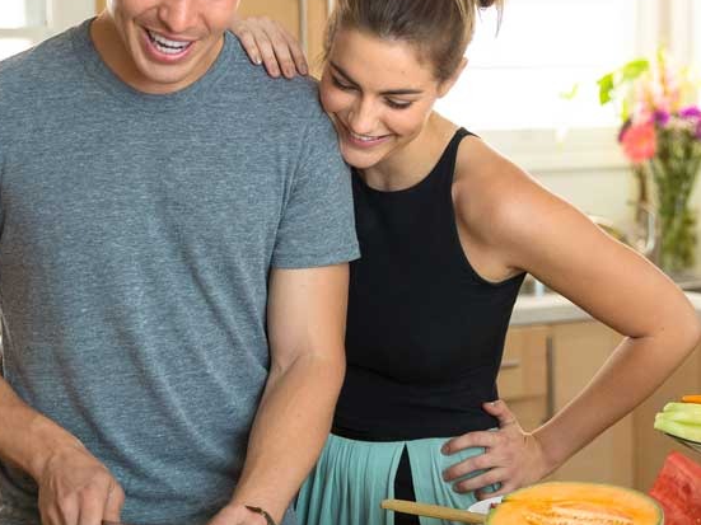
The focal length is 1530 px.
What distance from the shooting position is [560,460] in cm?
211

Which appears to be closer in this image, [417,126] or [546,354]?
[417,126]

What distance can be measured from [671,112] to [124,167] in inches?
119

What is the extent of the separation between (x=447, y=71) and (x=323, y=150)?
184mm

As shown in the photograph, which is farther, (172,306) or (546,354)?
(546,354)

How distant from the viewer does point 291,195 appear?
1.92 m

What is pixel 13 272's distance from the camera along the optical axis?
1861mm

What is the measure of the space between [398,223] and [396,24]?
0.29 metres

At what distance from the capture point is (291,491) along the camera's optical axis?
1828 millimetres

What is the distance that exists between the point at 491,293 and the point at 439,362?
0.39ft

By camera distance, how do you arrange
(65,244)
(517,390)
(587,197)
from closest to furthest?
(65,244)
(517,390)
(587,197)

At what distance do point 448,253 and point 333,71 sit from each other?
0.29 metres

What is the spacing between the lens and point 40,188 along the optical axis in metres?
1.83

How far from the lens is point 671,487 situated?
178 cm

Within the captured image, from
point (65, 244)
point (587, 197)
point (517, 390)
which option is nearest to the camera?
point (65, 244)

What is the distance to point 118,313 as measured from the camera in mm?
1842

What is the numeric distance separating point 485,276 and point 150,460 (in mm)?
505

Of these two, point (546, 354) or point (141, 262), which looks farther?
point (546, 354)

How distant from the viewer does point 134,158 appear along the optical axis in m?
1.86

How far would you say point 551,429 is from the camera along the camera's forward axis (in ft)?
7.03

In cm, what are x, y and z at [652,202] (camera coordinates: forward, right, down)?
(485, 96, -19)

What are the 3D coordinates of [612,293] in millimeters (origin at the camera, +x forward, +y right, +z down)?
(2042, 351, 41)

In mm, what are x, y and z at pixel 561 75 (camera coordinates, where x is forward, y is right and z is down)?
(4935, 683, -605)
